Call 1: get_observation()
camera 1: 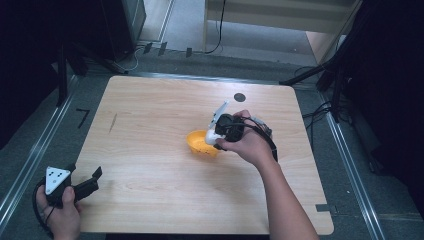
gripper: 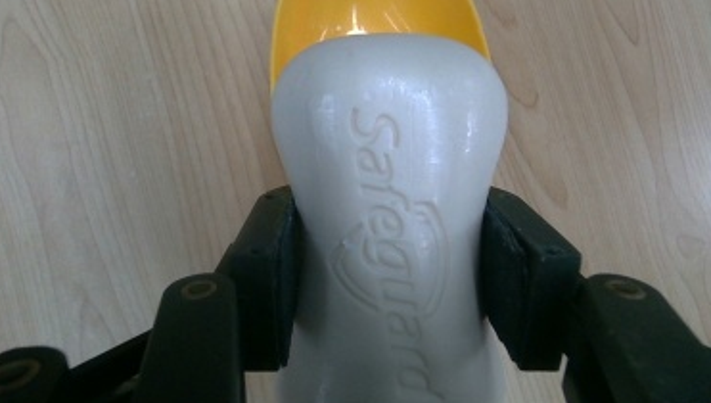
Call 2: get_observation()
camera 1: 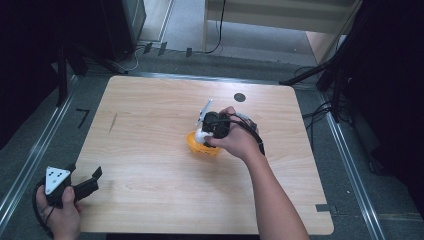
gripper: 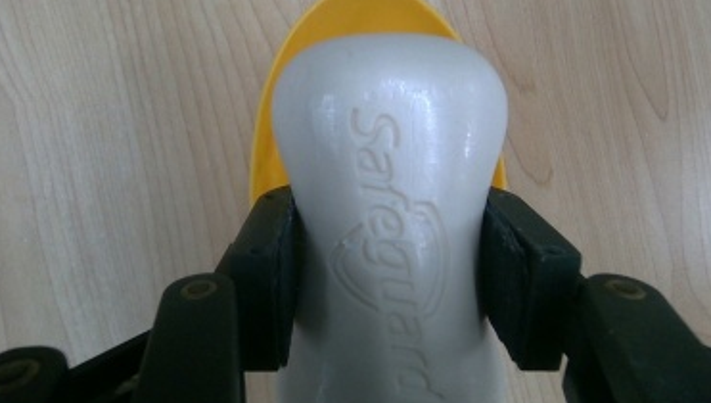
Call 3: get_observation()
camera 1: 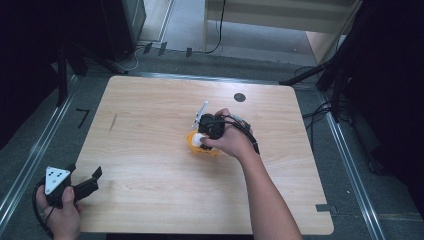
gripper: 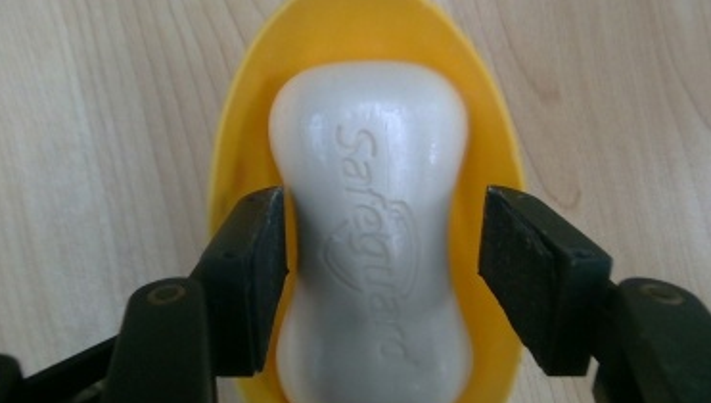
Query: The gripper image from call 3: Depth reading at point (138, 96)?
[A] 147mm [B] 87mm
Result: [A]
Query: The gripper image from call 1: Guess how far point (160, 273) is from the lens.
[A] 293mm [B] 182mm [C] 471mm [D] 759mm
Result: [B]
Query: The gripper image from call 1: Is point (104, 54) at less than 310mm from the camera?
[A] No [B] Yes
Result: [B]
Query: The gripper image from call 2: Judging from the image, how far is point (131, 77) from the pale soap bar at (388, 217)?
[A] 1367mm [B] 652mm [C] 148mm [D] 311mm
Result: [C]
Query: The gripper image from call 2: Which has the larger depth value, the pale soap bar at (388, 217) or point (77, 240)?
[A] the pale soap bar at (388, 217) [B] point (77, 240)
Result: [B]
